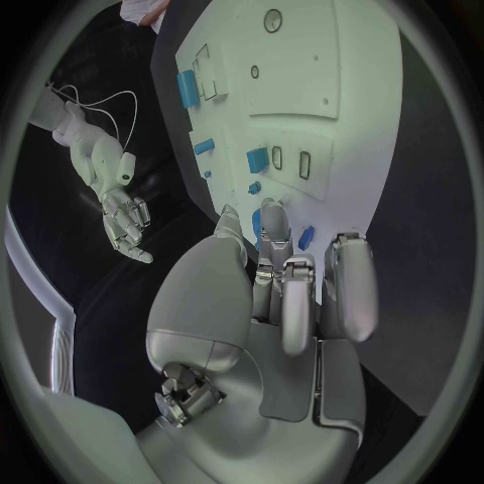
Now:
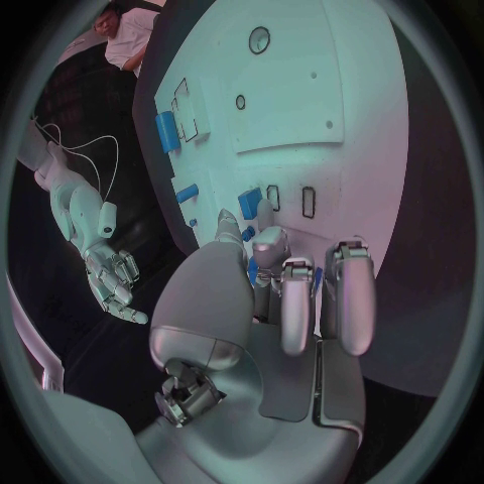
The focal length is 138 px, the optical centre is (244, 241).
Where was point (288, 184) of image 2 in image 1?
[290, 147]
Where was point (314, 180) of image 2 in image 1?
[310, 147]
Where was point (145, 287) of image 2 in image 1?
[159, 234]
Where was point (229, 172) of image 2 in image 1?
[242, 131]
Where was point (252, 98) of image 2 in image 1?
[264, 70]
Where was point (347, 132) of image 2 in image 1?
[341, 111]
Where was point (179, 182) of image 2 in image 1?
[197, 135]
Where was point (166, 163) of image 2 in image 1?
[185, 118]
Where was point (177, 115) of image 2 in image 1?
[198, 75]
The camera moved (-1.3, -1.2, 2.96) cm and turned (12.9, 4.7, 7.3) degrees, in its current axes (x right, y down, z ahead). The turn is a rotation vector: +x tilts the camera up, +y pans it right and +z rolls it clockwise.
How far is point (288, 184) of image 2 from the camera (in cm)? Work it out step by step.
In image 1: (290, 147)
Lens distortion: too large to triangulate
Depth ~ 12.2 cm
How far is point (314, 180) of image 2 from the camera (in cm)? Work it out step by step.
In image 1: (310, 147)
Lens distortion: too large to triangulate
Depth ~ 10.5 cm
